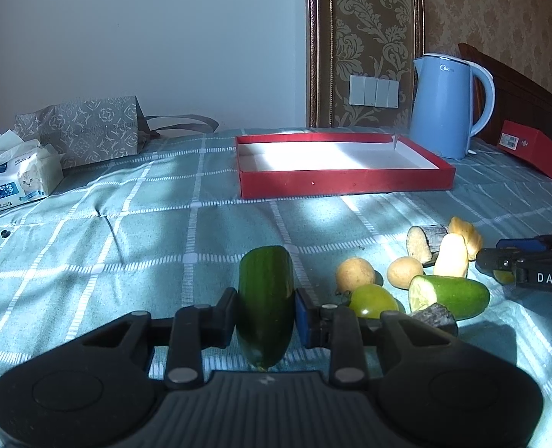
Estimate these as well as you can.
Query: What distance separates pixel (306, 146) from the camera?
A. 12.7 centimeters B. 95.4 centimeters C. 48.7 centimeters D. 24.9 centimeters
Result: C
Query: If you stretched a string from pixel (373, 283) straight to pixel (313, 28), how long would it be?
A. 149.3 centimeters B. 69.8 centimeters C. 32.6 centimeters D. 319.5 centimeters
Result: B
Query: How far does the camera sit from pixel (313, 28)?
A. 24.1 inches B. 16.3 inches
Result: A
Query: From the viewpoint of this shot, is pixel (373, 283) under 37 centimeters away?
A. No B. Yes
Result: B
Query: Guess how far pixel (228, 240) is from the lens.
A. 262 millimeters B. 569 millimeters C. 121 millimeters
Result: A
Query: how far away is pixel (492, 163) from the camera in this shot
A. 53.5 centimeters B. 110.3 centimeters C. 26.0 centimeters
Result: A
